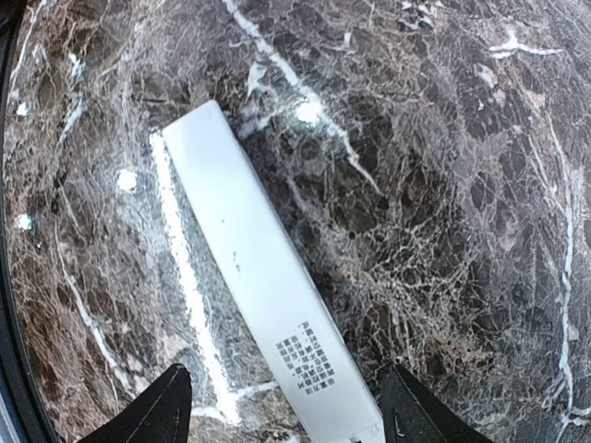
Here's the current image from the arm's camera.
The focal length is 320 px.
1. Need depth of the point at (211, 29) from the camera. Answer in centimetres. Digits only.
16.1
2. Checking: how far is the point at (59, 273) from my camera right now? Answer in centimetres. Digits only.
15.6
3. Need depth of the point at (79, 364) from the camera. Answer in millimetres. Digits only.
149
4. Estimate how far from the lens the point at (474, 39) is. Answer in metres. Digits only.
0.144
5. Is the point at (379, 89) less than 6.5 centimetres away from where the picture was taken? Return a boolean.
False
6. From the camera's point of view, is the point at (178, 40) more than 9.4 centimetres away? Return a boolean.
True
